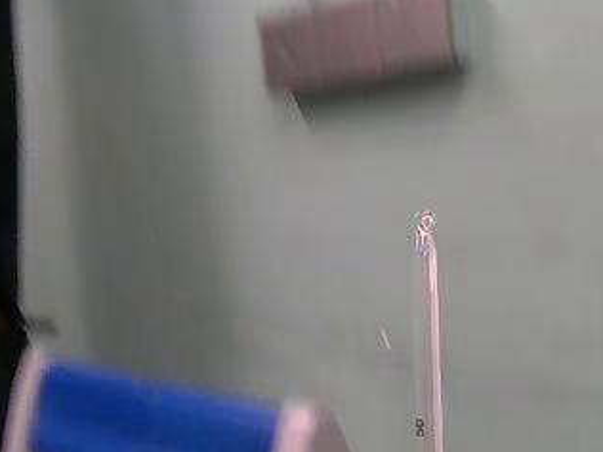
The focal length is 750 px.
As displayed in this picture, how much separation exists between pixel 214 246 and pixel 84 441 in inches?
21.05

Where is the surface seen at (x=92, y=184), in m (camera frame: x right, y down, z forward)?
(-0.336, -0.068, 1.265)

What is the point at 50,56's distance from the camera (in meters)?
1.306

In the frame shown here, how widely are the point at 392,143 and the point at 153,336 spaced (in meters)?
0.568

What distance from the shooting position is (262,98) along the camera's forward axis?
3.098 ft

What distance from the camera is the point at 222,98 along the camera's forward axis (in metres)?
1.000

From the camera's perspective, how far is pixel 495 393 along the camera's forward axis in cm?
74.5

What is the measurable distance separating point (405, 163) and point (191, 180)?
1.248 ft

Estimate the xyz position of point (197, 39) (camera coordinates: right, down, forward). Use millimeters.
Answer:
(-135, -248, 1020)

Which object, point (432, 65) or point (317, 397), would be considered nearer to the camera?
point (432, 65)

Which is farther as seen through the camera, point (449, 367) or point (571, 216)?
point (449, 367)

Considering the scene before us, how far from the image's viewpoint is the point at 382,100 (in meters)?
0.807

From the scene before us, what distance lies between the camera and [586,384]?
670 mm

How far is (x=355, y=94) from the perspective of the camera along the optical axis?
83.3cm

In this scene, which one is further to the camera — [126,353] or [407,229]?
[126,353]

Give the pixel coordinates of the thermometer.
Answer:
(428, 418)

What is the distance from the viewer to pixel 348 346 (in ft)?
2.921

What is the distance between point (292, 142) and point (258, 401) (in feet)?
1.186
